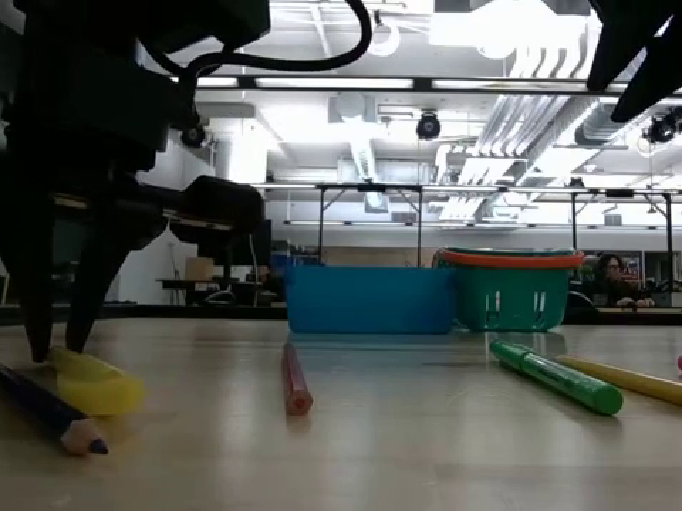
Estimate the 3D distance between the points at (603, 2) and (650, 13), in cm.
10.5
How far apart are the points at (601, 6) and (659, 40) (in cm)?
6.3
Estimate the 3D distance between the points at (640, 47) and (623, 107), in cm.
4.0
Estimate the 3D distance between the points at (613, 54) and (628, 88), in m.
0.039
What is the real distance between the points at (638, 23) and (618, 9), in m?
0.023
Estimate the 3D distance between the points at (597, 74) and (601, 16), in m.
0.109
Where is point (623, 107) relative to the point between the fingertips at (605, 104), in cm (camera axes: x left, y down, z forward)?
-1.4, 0.0, 0.7
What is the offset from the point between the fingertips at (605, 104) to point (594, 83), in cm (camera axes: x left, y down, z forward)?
1.1, -1.0, -1.0
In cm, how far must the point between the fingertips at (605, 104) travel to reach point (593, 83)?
1.8
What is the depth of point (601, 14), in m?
0.352
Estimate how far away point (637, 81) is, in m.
0.300
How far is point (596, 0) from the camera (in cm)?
34.7
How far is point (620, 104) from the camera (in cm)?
29.9
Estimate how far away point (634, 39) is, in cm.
26.2
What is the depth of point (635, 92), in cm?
29.5
